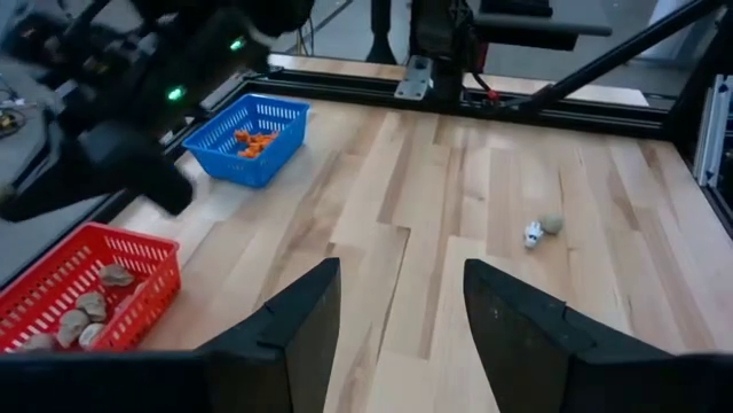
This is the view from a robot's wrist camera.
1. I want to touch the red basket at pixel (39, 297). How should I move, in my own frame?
Shift 31.0 cm to the left, 13.3 cm down and 18.8 cm forward.
